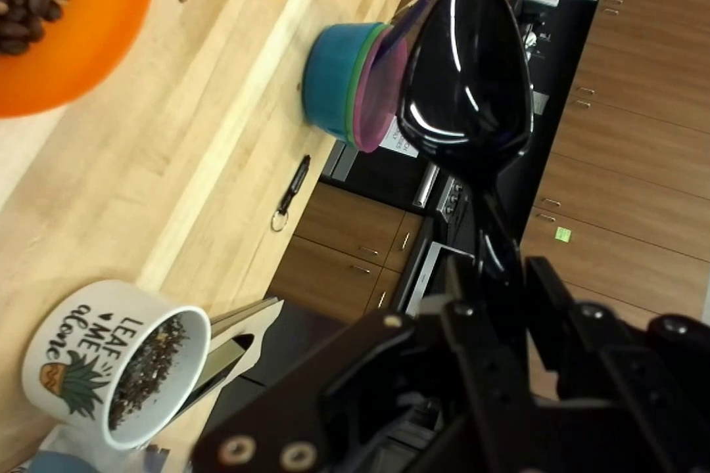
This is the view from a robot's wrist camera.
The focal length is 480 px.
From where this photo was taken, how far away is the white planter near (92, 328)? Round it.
about 24 cm
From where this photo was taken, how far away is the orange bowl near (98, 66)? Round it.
about 18 cm
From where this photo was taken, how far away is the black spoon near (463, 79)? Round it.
about 17 cm
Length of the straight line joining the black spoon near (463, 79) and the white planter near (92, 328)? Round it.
about 22 cm
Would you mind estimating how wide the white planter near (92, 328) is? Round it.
about 9 cm
